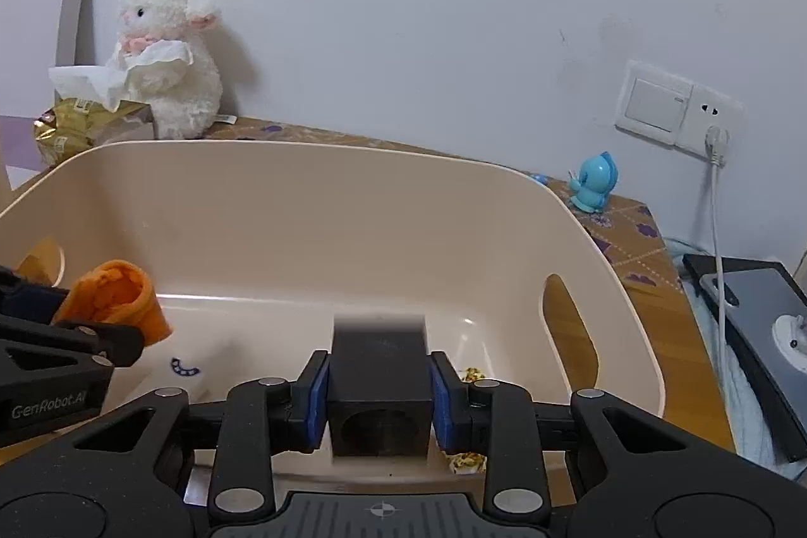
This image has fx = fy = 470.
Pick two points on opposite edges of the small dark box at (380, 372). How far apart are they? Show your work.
Physical size: about 3.9 cm
Endpoints: (380, 325), (380, 456)
Size in pixels = 456 - 325 = 131 px
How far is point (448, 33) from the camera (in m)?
0.510
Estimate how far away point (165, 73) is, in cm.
48.4
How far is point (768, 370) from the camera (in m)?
0.364
